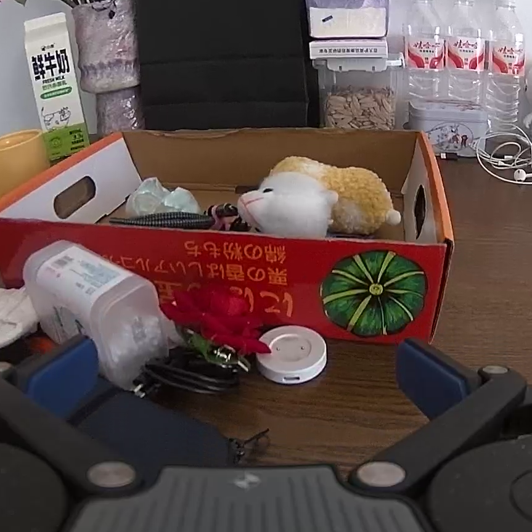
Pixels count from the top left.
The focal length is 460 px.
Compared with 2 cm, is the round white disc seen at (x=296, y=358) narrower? No
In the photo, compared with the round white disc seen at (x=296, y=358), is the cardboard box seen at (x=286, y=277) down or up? up
